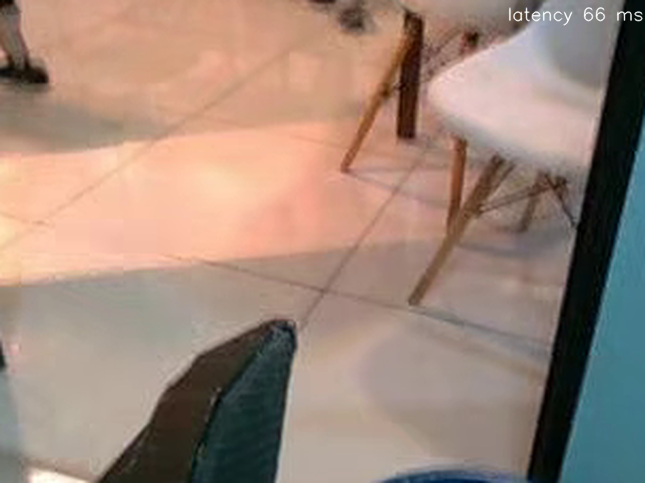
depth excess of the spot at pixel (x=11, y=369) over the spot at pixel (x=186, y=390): 47 inches
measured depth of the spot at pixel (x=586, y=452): 32 inches
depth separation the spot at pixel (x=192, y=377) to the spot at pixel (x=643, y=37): 20 inches
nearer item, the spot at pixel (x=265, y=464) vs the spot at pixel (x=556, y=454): the spot at pixel (x=265, y=464)
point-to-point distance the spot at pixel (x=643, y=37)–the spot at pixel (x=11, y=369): 39 inches
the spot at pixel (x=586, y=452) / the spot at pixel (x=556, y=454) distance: 1 inch
